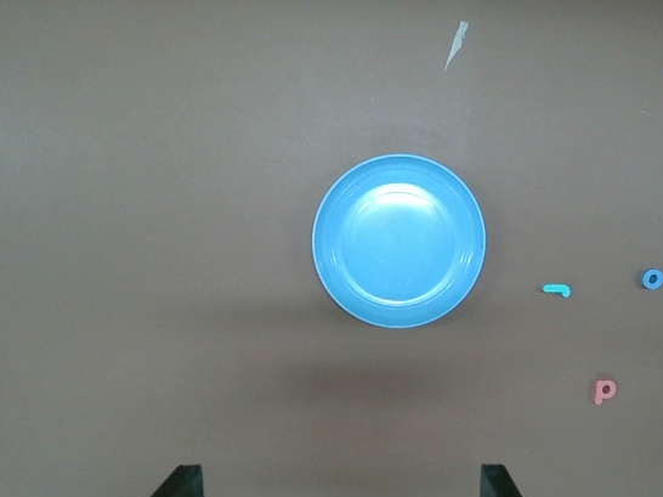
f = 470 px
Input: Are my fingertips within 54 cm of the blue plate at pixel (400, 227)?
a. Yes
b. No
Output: a
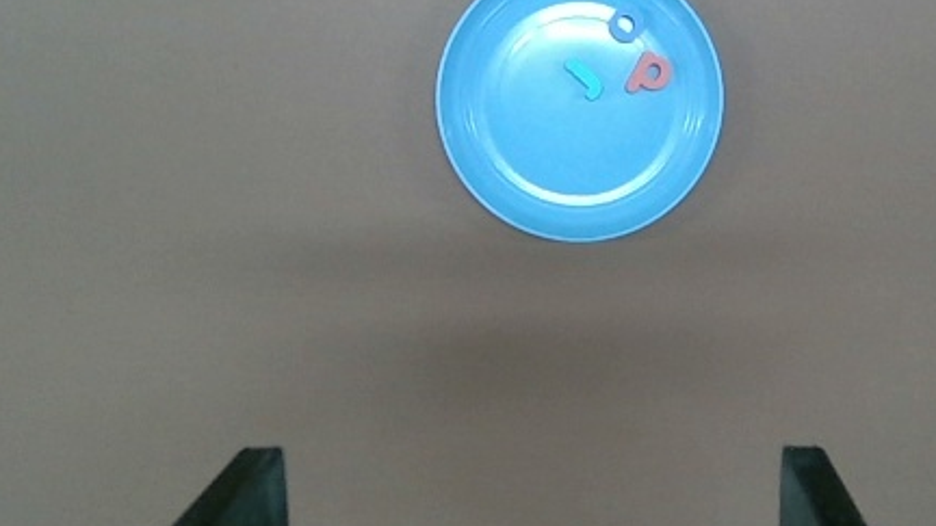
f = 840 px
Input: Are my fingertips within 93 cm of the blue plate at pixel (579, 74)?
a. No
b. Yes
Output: b
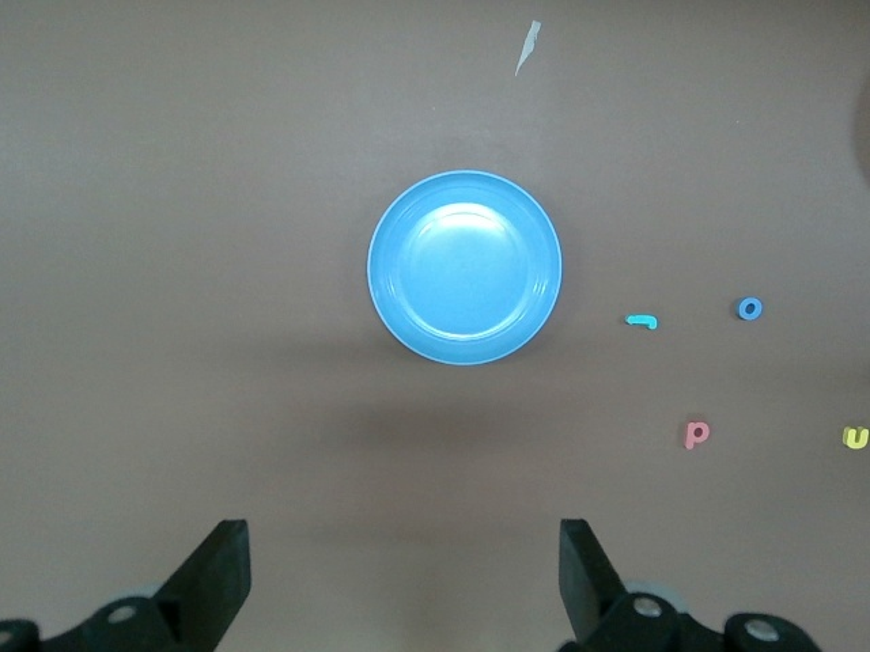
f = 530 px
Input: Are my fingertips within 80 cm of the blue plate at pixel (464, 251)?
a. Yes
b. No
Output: a
